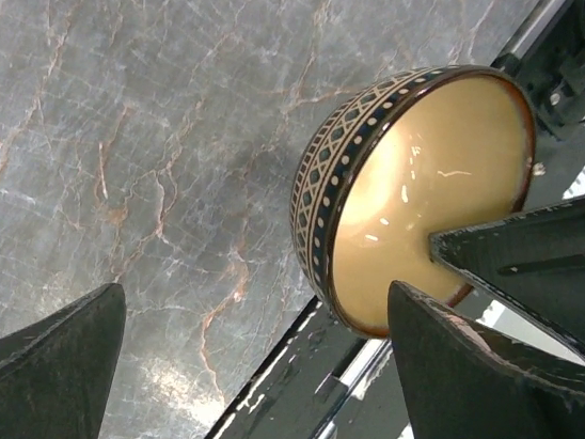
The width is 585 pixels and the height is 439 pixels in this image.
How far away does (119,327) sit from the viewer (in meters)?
0.14

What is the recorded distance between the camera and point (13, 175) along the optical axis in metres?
0.26

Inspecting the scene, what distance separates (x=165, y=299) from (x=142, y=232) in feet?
0.15

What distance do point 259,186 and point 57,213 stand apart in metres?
0.13

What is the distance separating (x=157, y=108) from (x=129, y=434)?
20.6 centimetres

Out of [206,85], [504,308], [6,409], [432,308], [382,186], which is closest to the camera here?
[6,409]

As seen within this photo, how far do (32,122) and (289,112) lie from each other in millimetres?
160

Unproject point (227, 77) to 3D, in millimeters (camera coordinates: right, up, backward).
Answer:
(-42, 92, -299)

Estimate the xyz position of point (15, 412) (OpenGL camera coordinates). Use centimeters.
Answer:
(-4.9, -3.4, -7.6)

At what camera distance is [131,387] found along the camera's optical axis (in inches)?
11.04

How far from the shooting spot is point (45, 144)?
26.3 centimetres

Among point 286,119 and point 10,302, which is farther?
point 286,119

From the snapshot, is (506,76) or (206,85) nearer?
(506,76)

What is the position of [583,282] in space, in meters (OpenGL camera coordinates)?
(0.115, -0.025, -0.189)

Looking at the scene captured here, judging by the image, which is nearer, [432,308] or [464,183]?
[432,308]

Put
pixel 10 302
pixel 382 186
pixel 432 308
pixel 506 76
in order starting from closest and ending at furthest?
pixel 432 308
pixel 506 76
pixel 382 186
pixel 10 302

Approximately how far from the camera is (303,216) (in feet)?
0.55

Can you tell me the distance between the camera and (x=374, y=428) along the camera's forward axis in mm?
332

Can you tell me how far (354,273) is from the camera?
21.2 centimetres

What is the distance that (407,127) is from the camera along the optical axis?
0.20m

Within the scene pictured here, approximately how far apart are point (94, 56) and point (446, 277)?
0.770ft

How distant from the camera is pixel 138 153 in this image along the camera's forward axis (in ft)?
0.92

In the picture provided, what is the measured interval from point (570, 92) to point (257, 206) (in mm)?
269
